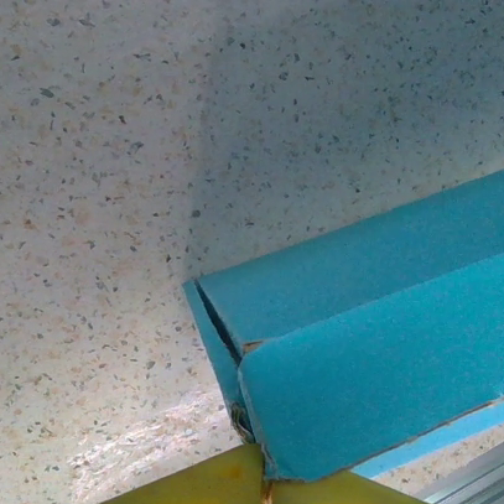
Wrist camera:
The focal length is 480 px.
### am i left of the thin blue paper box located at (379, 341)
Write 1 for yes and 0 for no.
1

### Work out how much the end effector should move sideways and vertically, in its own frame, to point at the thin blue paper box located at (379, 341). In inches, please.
0.9in to the right, then 0.8in up

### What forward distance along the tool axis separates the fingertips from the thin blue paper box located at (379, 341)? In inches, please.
0.6in

